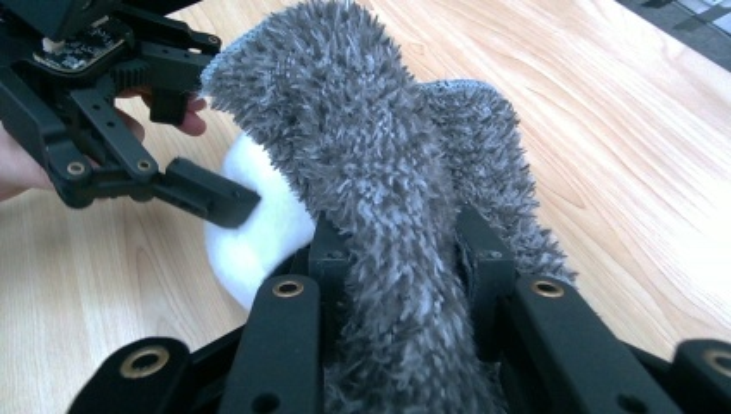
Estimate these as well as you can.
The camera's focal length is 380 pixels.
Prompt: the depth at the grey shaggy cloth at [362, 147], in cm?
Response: 8.5

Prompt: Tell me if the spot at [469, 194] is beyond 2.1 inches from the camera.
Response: yes

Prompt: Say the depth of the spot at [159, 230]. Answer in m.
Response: 0.278

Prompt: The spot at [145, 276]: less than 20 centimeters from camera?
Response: no

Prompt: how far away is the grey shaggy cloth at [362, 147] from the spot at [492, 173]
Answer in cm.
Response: 6.5

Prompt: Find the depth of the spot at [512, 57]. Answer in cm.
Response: 32.9

